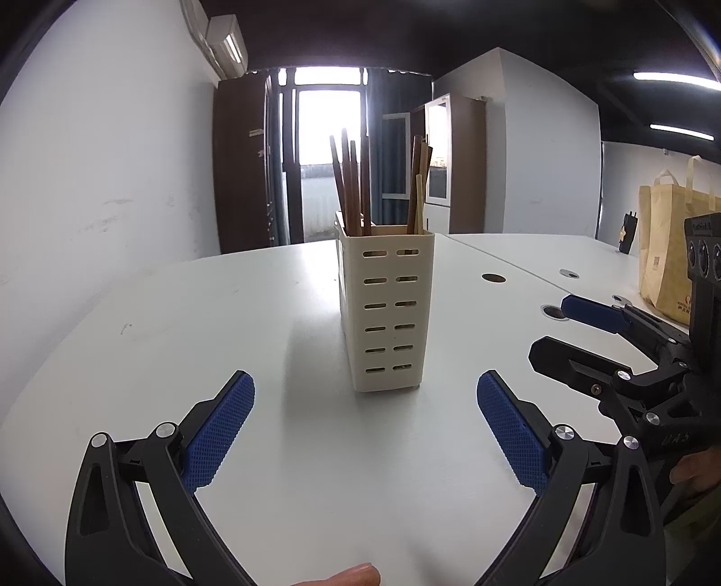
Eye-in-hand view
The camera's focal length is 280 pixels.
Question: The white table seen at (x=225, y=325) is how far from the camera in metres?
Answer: The depth is 0.419 m.

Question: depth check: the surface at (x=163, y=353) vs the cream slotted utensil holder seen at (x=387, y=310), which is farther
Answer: I'd go with the surface at (x=163, y=353).

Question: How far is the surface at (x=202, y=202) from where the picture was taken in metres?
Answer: It's 1.622 m away.

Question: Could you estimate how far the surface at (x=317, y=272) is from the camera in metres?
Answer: The camera is 0.647 m from the surface at (x=317, y=272).

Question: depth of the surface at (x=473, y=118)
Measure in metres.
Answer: Close to 1.965 m.

